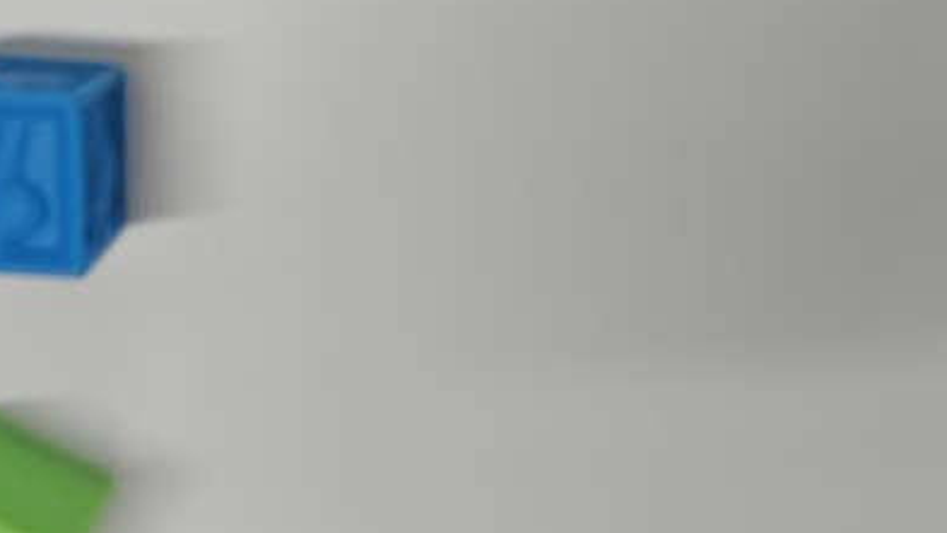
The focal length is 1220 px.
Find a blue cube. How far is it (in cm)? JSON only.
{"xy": [6, 143], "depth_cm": 34.6}
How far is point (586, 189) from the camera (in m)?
0.40
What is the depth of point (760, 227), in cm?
40.8
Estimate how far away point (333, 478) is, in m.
0.43
